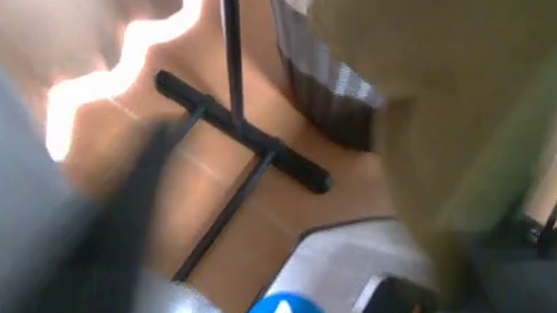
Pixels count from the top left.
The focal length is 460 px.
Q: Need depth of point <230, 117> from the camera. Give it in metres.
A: 0.86 m or so.
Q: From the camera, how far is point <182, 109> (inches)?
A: Roughly 34 in.
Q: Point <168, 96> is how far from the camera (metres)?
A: Estimated at 0.87 m.
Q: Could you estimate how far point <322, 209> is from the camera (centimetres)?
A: Close to 82 cm.
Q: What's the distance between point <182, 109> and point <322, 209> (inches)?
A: approx 13 in
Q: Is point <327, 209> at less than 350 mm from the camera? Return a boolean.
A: false
